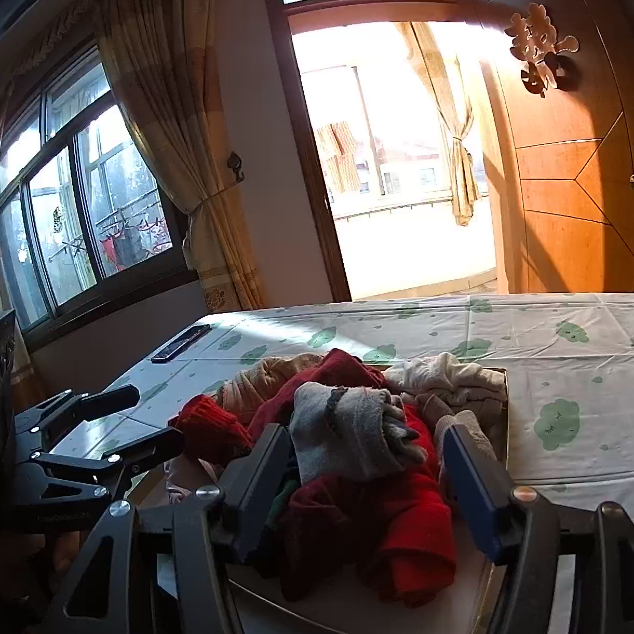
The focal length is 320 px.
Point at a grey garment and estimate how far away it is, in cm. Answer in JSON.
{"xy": [345, 436], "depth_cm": 18.2}
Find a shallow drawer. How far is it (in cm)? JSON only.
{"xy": [503, 405], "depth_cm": 25.0}
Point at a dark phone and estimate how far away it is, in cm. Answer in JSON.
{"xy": [181, 343], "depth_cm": 65.7}
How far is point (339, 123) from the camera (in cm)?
155.7
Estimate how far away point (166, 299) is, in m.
1.15
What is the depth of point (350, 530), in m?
0.15
